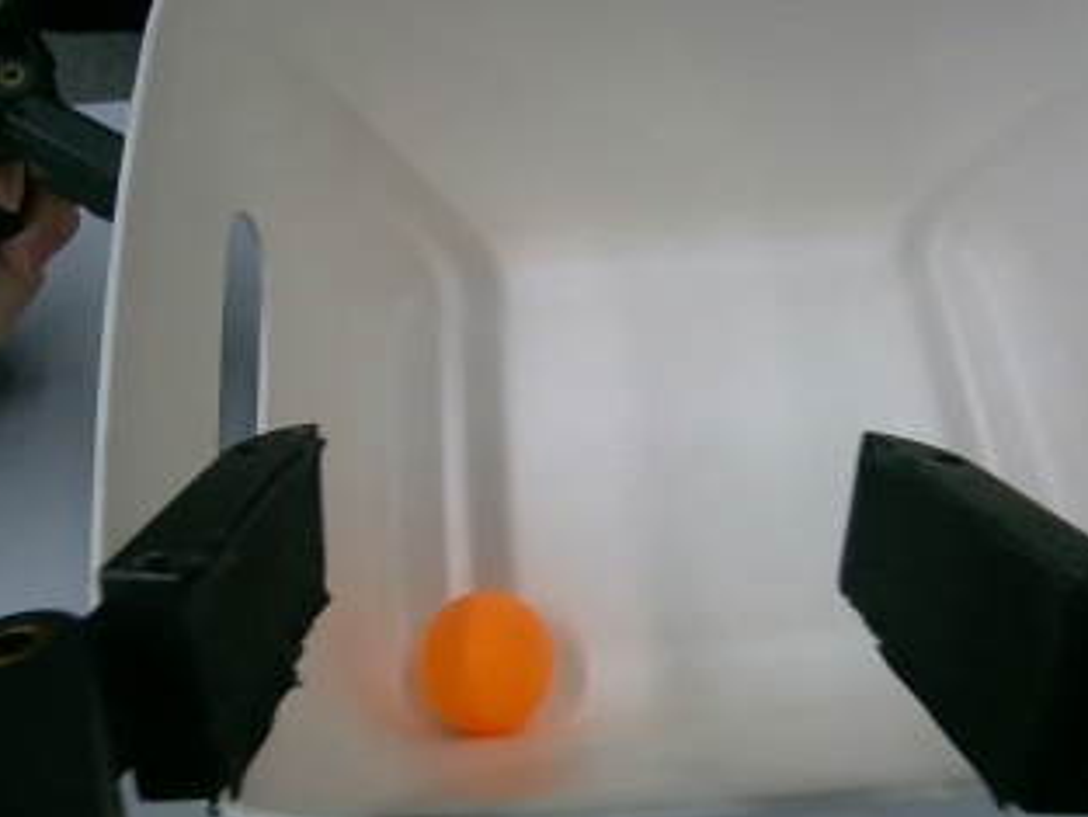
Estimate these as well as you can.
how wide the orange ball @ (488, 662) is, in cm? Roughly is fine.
To fit around the orange ball @ (488, 662), the fingers should spread 4 cm.

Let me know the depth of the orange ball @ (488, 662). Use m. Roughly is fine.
From the viewpoint of this photo, the orange ball @ (488, 662) is 0.22 m away.

